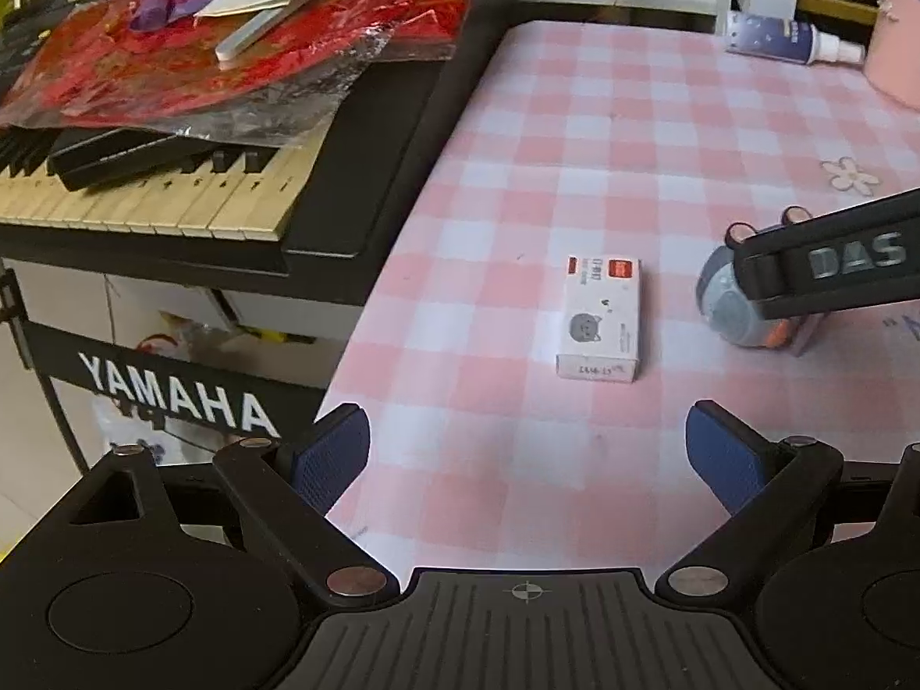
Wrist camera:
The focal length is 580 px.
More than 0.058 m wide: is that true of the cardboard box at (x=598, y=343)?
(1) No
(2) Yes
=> 1
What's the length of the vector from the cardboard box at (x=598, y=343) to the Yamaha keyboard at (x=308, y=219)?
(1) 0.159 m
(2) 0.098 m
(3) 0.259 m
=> 1
